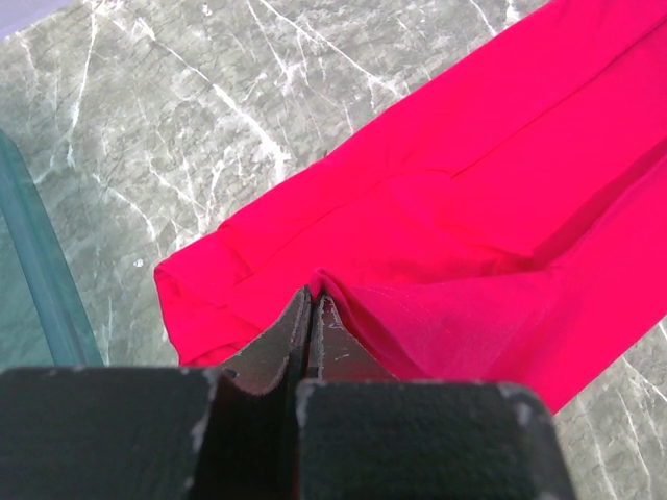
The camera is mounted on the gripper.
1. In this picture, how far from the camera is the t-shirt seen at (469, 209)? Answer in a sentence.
In this image, the depth of the t-shirt seen at (469, 209) is roughly 326 mm.
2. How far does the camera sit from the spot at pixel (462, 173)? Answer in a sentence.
From the viewpoint of this photo, the spot at pixel (462, 173) is 337 mm away.
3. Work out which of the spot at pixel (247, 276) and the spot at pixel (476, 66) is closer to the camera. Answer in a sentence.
Of the spot at pixel (476, 66) and the spot at pixel (247, 276), the one nearer the lens is the spot at pixel (247, 276).
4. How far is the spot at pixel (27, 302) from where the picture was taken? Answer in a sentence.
Looking through the camera, the spot at pixel (27, 302) is about 318 mm away.
